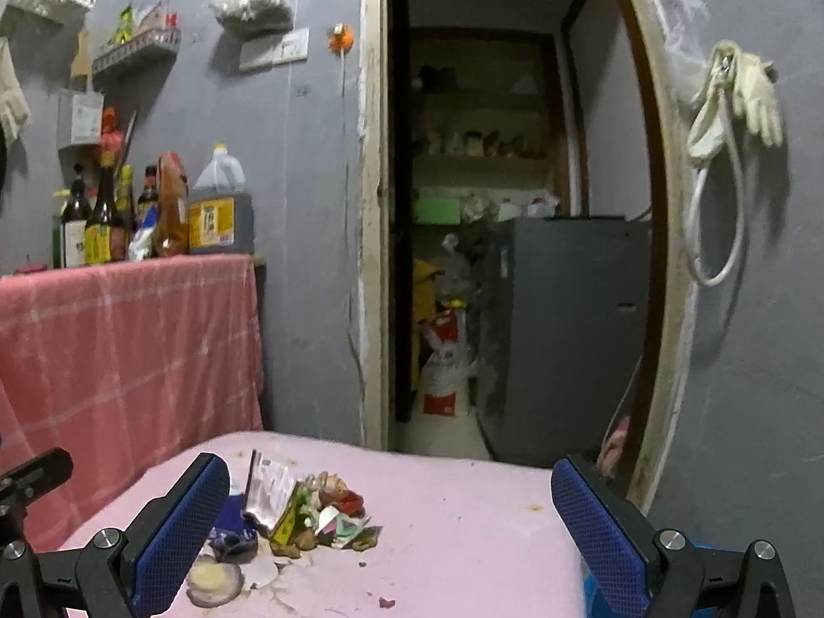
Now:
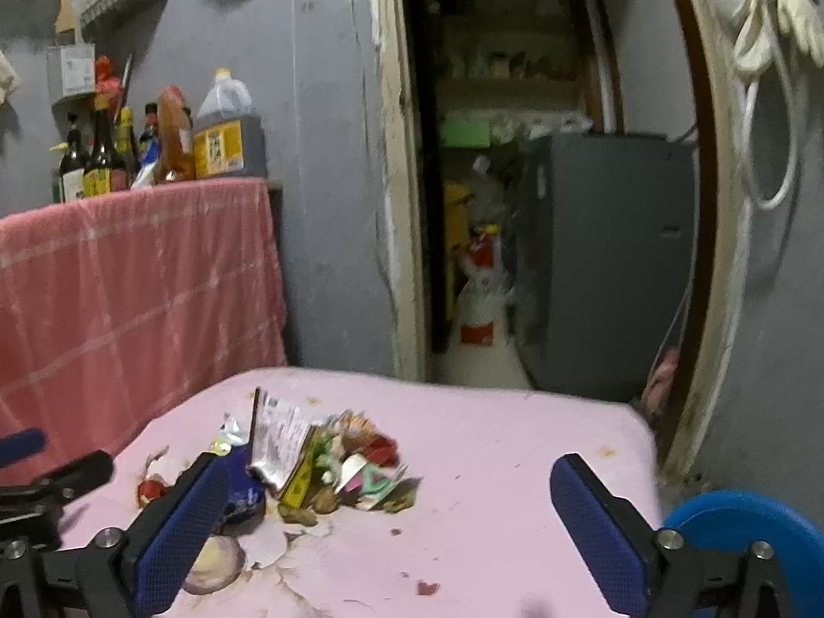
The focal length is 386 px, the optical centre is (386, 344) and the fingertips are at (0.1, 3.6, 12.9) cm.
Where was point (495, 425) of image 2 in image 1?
[444, 486]
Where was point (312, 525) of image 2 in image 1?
[297, 558]
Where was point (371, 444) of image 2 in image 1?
[343, 498]
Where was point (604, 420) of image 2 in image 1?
[538, 484]
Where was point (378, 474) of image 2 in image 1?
[347, 522]
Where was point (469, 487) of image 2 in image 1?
[423, 534]
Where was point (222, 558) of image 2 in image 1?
[226, 579]
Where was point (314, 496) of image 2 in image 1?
[298, 537]
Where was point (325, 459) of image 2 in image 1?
[306, 508]
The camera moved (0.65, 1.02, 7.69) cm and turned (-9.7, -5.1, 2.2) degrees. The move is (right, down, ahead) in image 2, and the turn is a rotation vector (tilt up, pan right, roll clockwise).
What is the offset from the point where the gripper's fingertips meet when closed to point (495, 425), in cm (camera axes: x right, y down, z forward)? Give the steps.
Same point in image 1: (444, 486)
Lens distortion: small
Corrected for the turn = (444, 486) rotated by (9.7, 5.1, -2.2) degrees = (480, 414)
Disparity in x = 480 - 495 = -15 px
Pixels from centre = 480 - 386 = 94 px
Depth = (focal length * move right - pixels from centre * move ahead) / disparity = (386 * 0.65 - 94 * 7.69) / (-15) = (250.9 - 722.86) / (-15) = -471.96 / (-15) = 31.5 cm
Right of the camera ~ 9.3 cm
Down from the camera ~ 6.9 cm
Offset = (right, down, depth) - fingertips = (9.3, 6.9, 31.5) - (0.1, 3.6, 12.9) = (9.2, 3.3, 18.6) cm
Between the fingers? no
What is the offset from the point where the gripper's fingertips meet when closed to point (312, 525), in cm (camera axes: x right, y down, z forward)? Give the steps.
Same point in image 1: (297, 558)
Lens distortion: too large to triangulate
Estimated depth ~ 22.2 cm
Right of the camera ~ -4.7 cm
Down from the camera ~ 11.5 cm
Offset = (right, down, depth) - fingertips = (-4.7, 11.5, 22.2) - (0.1, 3.6, 12.9) = (-4.8, 7.9, 9.3) cm
Between the fingers? no
